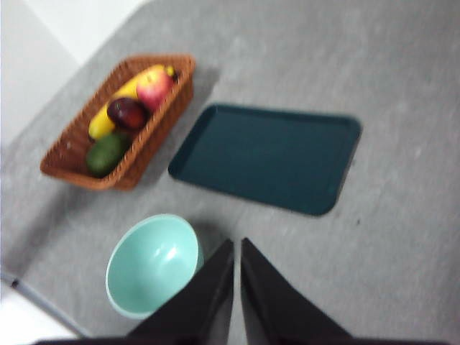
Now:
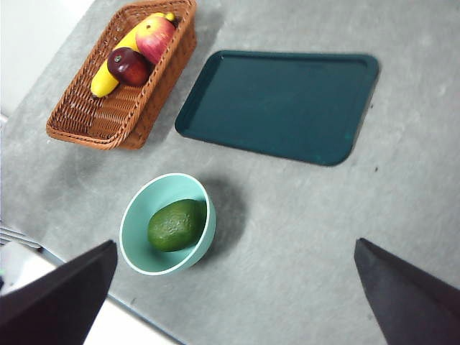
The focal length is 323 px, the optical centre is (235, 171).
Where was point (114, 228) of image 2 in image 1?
[99, 269]
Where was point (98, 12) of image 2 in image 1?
[102, 60]
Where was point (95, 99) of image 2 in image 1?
[91, 141]
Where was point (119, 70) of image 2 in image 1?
[118, 116]
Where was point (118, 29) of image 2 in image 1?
[120, 78]
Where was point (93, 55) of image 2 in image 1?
[93, 100]
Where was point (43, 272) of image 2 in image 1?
[20, 311]
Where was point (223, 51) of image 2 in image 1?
[218, 105]
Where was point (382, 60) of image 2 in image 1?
[363, 122]
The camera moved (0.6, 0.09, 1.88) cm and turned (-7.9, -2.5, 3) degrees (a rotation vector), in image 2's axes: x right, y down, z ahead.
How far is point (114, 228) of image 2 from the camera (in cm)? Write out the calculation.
Match in image 1: (99, 269)
Lens distortion: small
Corrected for the turn = (99, 269) rotated by (7.9, 2.5, -3) degrees = (123, 227)
Parallax in x = 123 − 114 = 9 px, too small to triangulate
Depth by eye ≈ 46.8 cm
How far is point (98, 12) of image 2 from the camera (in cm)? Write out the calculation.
Match in image 1: (102, 60)
Lens distortion: small
Corrected for the turn = (102, 60) rotated by (7.9, 2.5, -3) degrees = (104, 17)
Parallax in x = 104 − 98 = 6 px, too small to triangulate
Depth by eye ≈ 77.9 cm
